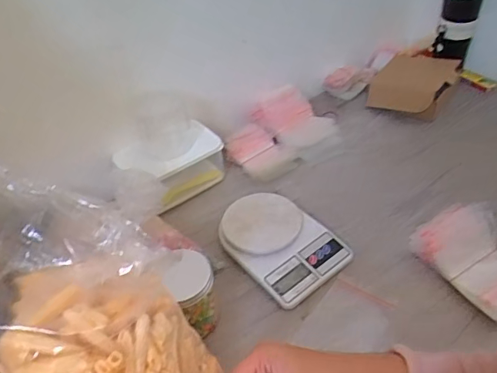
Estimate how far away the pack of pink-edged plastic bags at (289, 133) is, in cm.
93.6
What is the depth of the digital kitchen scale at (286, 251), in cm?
74.6
